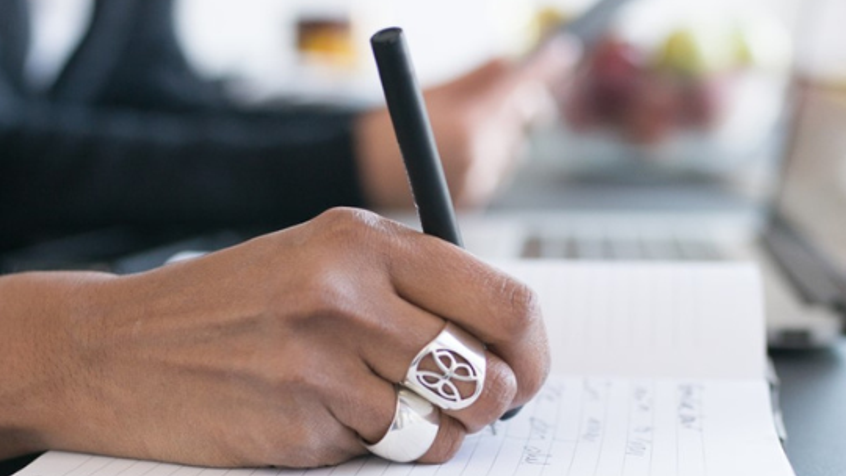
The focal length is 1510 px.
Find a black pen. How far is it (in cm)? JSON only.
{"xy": [417, 141], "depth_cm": 41.3}
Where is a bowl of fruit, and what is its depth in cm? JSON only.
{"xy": [669, 100], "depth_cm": 98.5}
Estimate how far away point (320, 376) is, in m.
0.384
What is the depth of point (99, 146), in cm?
79.8
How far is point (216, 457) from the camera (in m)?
0.395
